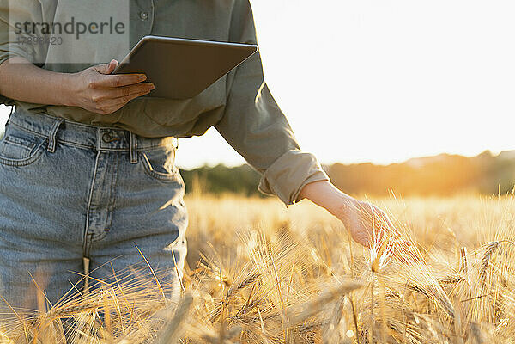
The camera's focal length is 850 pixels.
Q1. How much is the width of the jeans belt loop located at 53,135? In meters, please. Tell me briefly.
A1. 0.01 m wide.

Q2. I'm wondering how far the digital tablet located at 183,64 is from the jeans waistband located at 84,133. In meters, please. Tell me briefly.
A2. Around 0.28 m.

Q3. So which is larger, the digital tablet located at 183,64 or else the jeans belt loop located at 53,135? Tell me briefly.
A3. the digital tablet

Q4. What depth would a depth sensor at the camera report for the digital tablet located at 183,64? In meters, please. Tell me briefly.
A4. About 1.39 m.

